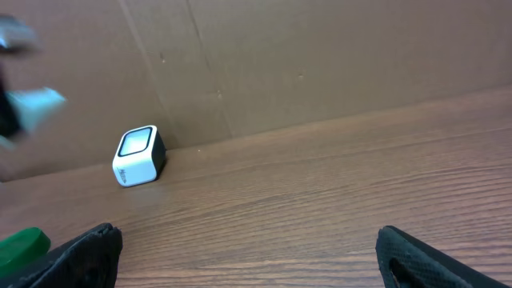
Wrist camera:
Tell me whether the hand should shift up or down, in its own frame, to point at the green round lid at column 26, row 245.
Down
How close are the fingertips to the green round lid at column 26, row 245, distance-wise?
Around 363 millimeters
